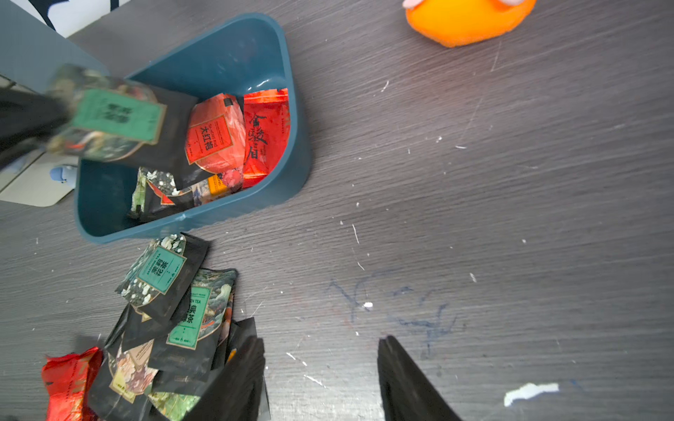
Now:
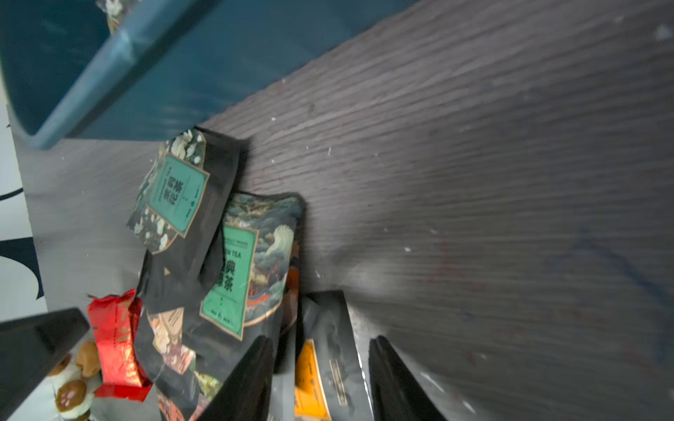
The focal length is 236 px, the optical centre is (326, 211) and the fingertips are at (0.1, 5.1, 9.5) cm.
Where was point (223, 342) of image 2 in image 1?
[182, 355]
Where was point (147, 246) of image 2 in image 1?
[132, 303]
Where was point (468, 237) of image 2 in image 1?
[301, 284]
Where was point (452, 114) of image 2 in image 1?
[300, 238]
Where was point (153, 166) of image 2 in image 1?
[143, 252]
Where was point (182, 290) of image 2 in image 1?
[156, 327]
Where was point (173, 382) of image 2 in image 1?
[123, 414]
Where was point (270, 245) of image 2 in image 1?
[218, 294]
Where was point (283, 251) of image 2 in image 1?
[225, 297]
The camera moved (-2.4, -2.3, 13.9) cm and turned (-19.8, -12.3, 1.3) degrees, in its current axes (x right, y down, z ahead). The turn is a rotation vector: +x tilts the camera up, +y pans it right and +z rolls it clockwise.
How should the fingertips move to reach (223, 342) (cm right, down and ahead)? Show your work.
In image 1: (182, 355)
Lens distortion: small, but non-square pixels can throw off triangulation
Estimated depth ≈ 12.5 cm
Right of the camera ≈ -5.5 cm
Down from the camera ≈ 6.5 cm
Offset = (right, down, depth) − fingertips = (-5.5, 6.5, 12.5) − (0.1, 5.1, 9.5) = (-5.6, 1.4, 3.0) cm
Is that point where the fingertips would close? no
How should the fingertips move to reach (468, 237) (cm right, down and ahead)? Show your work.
In image 1: (301, 284)
Lens distortion: small
Corrected for the turn = (301, 284) rotated by (19.8, 12.3, -1.3) degrees = (353, 200)
Parallax in x = 353 − 468 = -115 px
Pixels from centre = 353 − 326 = 27 px
Depth = (focal length × move right − pixels from centre × move ahead) / parallax = (236 × (-2.4) − 27 × 13.9) / (-115) = (-566.4 − 375.3) / (-115) = -941.7 / (-115) = 8.2 cm
Right of the camera = (x − centre x) × depth / focal length = (468 − 326) × 8.2 / 236 = 4.9 cm
Down from the camera = (y − centre y) × depth / focal length = (237 − 211) × 8.2 / 236 = 0.9 cm
Offset = (right, down, depth) − fingertips = (4.9, 0.9, 8.2) − (0.1, 5.1, 9.5) = (4.8, -4.2, -1.3) cm
Is that point where the fingertips would close? no
